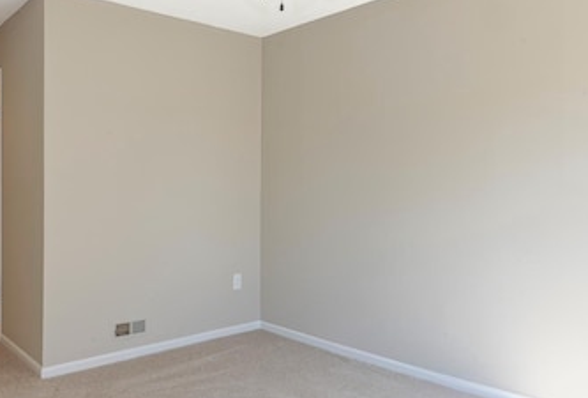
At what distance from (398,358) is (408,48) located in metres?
2.04

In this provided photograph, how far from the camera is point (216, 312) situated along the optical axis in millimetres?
4257

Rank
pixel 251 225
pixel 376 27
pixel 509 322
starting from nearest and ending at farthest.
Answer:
1. pixel 509 322
2. pixel 376 27
3. pixel 251 225

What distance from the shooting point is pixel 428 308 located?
3432 mm

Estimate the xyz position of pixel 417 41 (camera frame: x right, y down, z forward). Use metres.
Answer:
(0.78, -1.01, 3.48)

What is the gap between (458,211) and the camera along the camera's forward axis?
10.8 ft

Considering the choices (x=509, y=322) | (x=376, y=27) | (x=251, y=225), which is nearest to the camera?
(x=509, y=322)

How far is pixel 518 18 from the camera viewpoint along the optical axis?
10.0 ft

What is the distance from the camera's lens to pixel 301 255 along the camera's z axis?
4244mm

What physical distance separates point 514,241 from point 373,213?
0.97m

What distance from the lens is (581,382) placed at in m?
2.83

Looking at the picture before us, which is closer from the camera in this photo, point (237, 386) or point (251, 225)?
point (237, 386)

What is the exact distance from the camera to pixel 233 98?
173 inches

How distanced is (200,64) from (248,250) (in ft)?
5.15

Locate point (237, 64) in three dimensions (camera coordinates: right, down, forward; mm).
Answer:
(-482, -1115, 4410)

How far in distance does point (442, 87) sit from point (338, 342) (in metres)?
1.94

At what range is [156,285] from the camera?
387cm

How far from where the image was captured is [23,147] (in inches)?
141

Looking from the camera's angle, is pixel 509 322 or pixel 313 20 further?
pixel 313 20

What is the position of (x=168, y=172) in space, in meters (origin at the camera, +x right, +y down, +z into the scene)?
(-0.96, -0.20, 3.96)

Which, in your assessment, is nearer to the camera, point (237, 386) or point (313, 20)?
point (237, 386)

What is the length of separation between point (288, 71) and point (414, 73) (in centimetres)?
119

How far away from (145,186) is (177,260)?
625 mm
